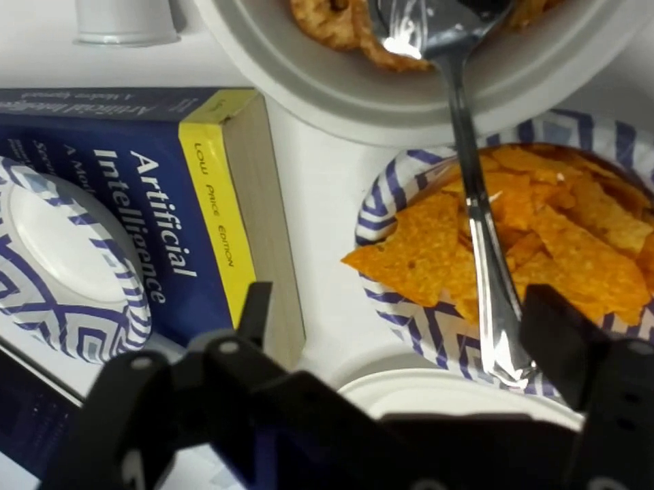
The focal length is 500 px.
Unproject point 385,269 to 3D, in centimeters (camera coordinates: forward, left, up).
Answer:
(25.1, -2.9, -1.2)

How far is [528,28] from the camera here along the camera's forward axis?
0.555 feet

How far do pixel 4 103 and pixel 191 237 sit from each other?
14.2 centimetres

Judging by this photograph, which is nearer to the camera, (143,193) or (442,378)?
(143,193)

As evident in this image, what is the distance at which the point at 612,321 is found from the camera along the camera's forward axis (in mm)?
236

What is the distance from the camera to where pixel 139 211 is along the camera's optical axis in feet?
0.912

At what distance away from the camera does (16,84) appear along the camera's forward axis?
31.5cm

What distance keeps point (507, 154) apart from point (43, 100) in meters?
0.256

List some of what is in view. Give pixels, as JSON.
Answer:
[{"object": "spoon", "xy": [484, 245]}]

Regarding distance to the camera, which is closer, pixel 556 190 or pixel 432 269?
pixel 556 190

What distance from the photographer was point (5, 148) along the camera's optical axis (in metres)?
0.289

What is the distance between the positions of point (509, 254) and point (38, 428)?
65.9 centimetres

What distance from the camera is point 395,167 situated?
0.695ft

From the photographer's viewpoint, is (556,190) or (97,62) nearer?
(556,190)

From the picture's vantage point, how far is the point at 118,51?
0.274m

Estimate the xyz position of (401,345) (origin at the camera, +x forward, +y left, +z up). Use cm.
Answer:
(32.6, -4.8, -6.5)

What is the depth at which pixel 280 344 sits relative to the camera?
319mm

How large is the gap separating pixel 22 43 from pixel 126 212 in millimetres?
126
